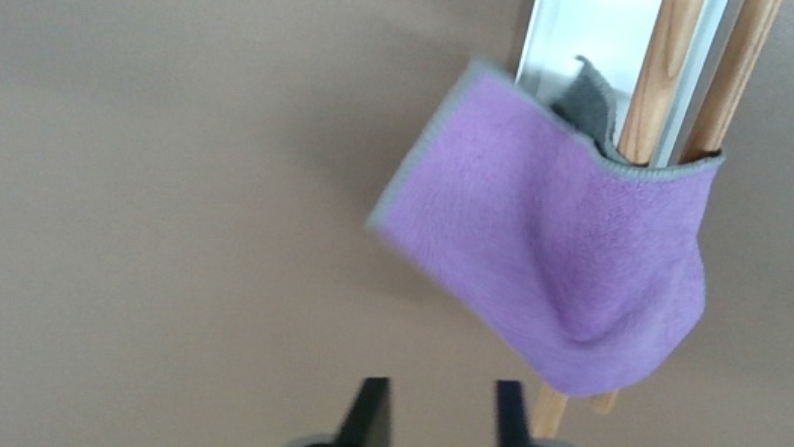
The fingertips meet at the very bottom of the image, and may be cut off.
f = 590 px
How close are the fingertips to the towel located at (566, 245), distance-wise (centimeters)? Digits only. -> 12.3
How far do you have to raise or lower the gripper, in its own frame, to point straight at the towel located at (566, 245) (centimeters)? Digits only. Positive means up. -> 3.9
